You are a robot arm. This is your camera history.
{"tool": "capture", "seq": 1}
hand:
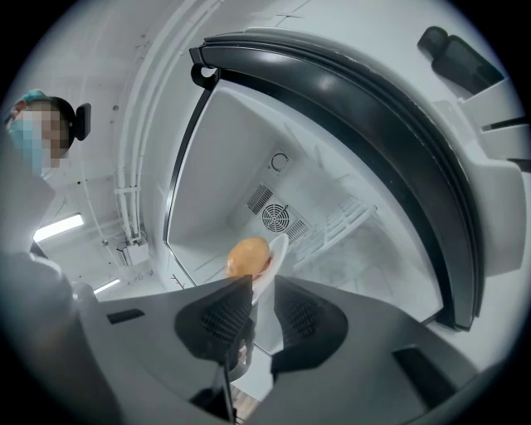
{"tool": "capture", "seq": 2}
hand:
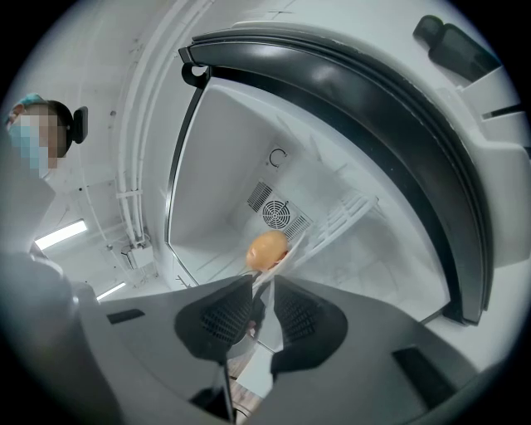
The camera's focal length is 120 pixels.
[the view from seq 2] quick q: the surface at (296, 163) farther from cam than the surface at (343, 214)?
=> Yes.
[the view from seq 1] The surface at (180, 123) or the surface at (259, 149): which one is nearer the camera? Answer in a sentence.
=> Measured from the camera, the closer of the surface at (180, 123) and the surface at (259, 149) is the surface at (259, 149).
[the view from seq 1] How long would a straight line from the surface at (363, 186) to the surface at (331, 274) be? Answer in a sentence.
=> The 3D distance between the surface at (363, 186) and the surface at (331, 274) comes to 0.315 m.
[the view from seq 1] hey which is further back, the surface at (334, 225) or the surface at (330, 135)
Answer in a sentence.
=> Measured from the camera, the farther of the surface at (334, 225) and the surface at (330, 135) is the surface at (334, 225).
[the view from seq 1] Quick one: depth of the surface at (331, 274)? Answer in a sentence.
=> The photo places the surface at (331, 274) at a depth of 0.315 m.
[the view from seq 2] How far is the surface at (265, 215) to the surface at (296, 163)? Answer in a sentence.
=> The direct distance between the surface at (265, 215) and the surface at (296, 163) works out to 0.169 m.
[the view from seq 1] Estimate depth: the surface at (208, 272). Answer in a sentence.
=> The distance from the camera to the surface at (208, 272) comes out to 0.305 m.
